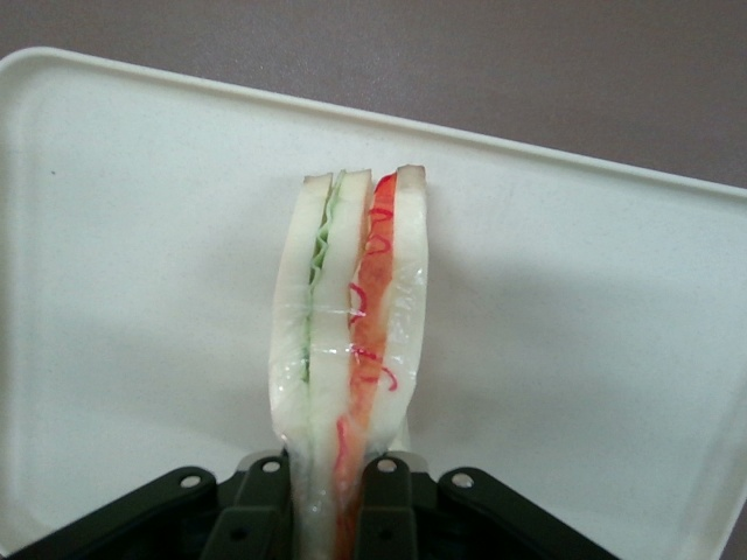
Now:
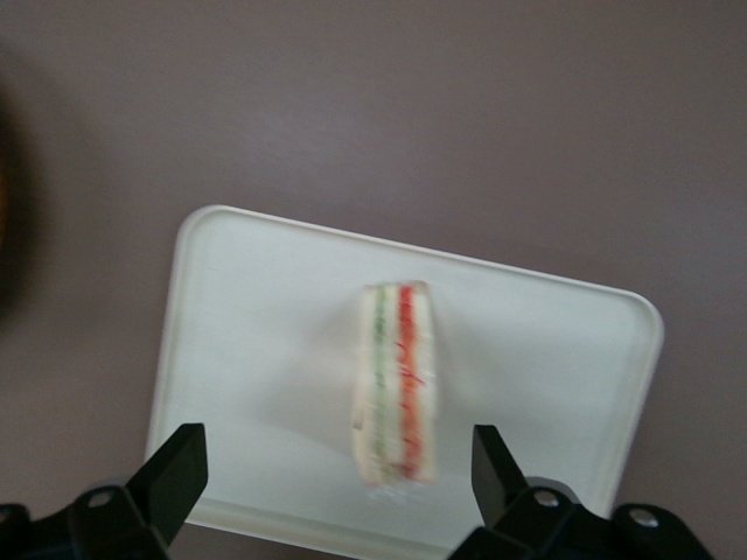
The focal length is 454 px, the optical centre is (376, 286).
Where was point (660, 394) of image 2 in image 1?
out of view
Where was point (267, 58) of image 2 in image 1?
out of view
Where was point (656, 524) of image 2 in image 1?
on the gripper
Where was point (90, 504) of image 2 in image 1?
on the gripper
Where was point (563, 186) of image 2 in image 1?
out of view
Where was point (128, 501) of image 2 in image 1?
on the gripper
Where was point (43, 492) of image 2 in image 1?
out of view
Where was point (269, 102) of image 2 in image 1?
out of view
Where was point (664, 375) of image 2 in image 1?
out of view
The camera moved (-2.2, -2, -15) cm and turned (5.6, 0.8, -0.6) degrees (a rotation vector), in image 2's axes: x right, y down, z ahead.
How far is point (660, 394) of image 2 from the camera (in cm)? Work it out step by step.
In image 1: out of view, so can't triangulate
Depth by eye ≈ 36.3 cm
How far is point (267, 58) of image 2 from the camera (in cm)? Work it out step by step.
In image 1: out of view, so can't triangulate
Depth by eye ≈ 34.0 cm
